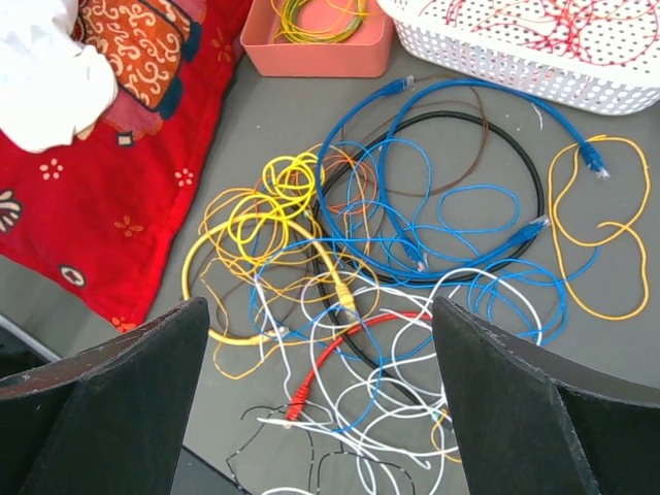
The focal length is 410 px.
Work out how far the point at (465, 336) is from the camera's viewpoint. 11.4 cm
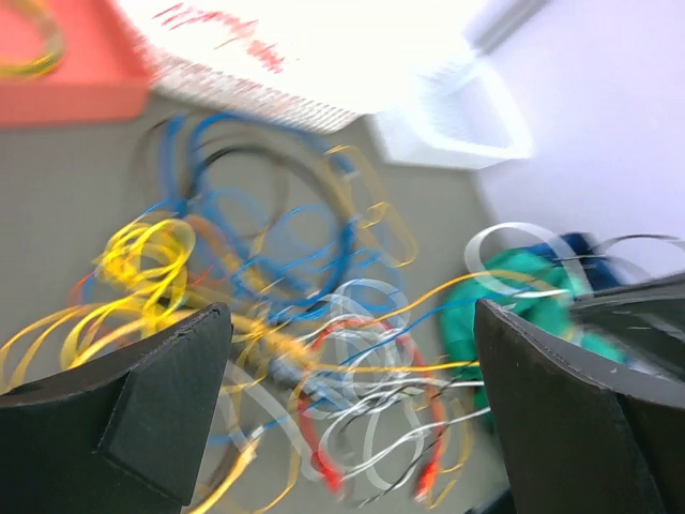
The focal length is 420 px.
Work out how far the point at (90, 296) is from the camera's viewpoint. 33.7 cm
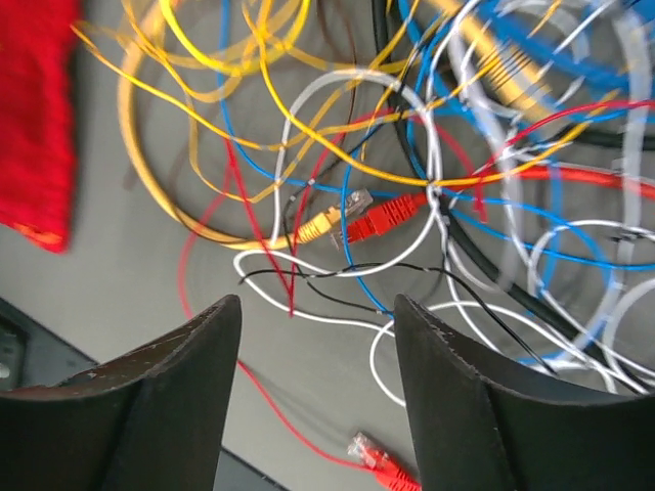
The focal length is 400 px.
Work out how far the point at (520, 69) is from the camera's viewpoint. 15.8 cm
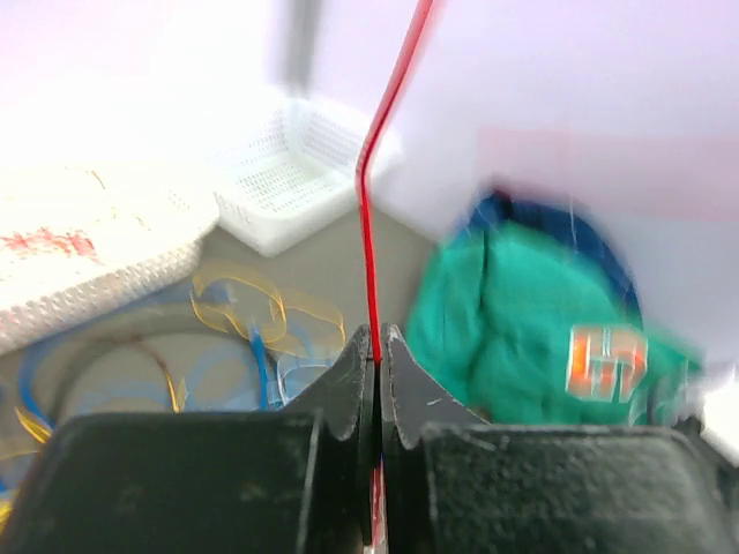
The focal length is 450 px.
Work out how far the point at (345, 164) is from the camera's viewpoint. 84.6 cm
